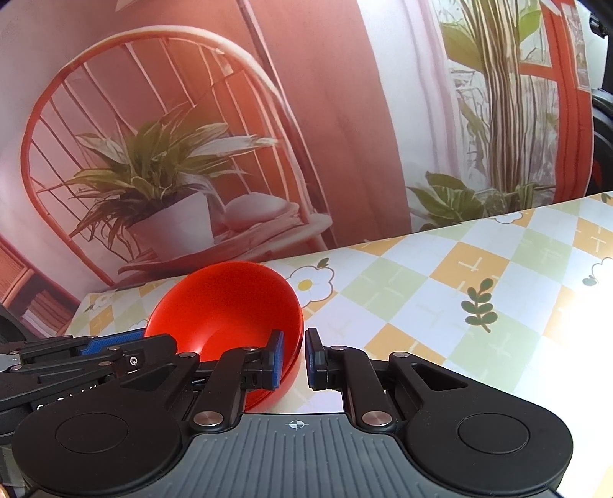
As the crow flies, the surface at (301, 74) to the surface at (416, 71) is 14 cm.
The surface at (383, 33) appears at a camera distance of 22 cm.
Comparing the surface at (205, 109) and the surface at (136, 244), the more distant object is the surface at (136, 244).
